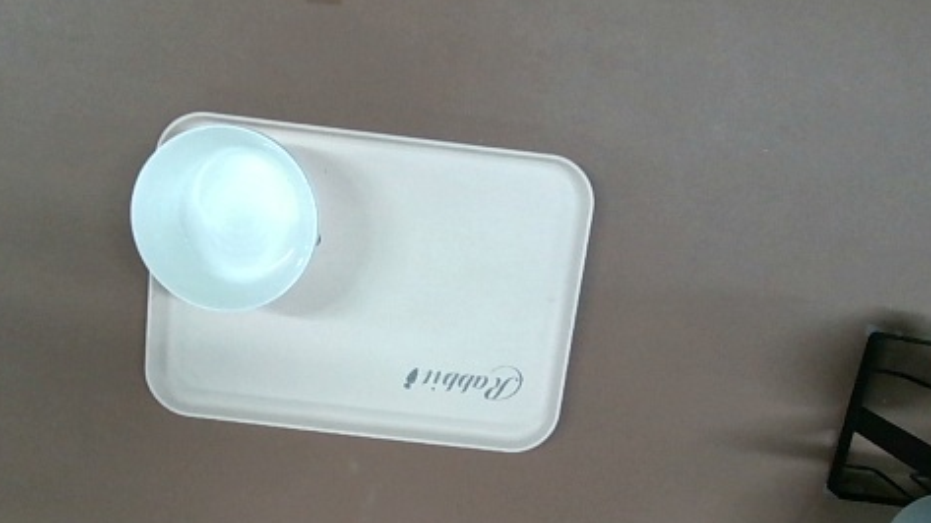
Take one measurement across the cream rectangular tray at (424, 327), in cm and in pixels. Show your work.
Physical size ~ 22.1 cm
Opposite edges: (345, 432), (381, 136)
Size in the image = sqrt((381 - 345)**2 + (432 - 136)**2) = 298 px
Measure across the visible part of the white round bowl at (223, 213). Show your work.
Physical size ~ 11.9 cm
Opposite edges: (224, 126), (224, 309)
Size in the image = 309 - 126 = 183 px
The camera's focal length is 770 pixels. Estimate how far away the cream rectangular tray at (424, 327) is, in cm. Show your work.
Depth = focal length * physical size / size in the image = 770 * 22.1 / 298 = 57.1 cm
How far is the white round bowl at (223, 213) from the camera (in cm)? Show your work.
Depth = focal length * physical size / size in the image = 770 * 11.9 / 183 = 50.1 cm
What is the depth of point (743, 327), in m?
0.563
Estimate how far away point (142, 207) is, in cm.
48.7
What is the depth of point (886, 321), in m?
0.563
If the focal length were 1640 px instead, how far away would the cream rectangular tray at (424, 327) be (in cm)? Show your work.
Depth = focal length * physical size / size in the image = 1640 * 22.1 / 298 = 121.6 cm
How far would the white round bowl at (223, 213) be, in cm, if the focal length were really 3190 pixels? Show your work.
Depth = focal length * physical size / size in the image = 3190 * 11.9 / 183 = 207.4 cm
